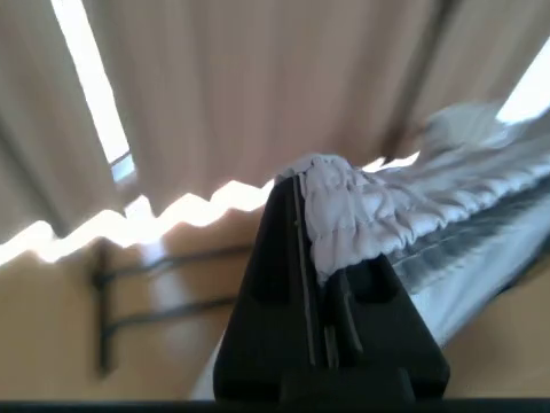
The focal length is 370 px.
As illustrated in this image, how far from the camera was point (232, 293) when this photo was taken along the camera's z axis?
1147mm

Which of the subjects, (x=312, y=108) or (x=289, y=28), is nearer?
(x=289, y=28)

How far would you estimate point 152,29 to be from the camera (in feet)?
2.748

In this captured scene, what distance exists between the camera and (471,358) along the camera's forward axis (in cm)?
107.0

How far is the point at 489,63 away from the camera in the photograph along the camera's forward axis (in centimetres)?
119.2

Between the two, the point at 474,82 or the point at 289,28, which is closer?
the point at 289,28

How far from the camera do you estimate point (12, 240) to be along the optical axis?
1172 mm

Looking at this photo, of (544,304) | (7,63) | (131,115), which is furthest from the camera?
(544,304)

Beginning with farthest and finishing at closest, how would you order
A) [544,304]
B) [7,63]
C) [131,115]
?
1. [544,304]
2. [131,115]
3. [7,63]

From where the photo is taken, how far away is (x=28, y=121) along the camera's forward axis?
0.895 metres

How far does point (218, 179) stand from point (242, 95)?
12.98 inches

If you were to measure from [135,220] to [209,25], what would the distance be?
695 mm

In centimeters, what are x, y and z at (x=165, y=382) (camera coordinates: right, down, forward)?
(-29.0, 46.6, 98.0)

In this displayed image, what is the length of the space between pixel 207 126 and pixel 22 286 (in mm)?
724

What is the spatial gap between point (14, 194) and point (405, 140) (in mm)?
1270

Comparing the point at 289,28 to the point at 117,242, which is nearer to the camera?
the point at 289,28

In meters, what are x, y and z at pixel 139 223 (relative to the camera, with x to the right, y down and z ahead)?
(-0.461, 0.057, 1.264)

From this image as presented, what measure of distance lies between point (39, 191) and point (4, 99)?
0.302 meters

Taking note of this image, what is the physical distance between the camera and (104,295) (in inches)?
43.66

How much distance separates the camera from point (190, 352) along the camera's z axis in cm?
103.2

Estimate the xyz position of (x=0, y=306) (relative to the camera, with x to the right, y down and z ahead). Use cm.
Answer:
(-78.4, 28.7, 105.9)

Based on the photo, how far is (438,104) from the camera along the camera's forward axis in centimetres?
126.6

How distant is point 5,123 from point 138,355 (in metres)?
0.672
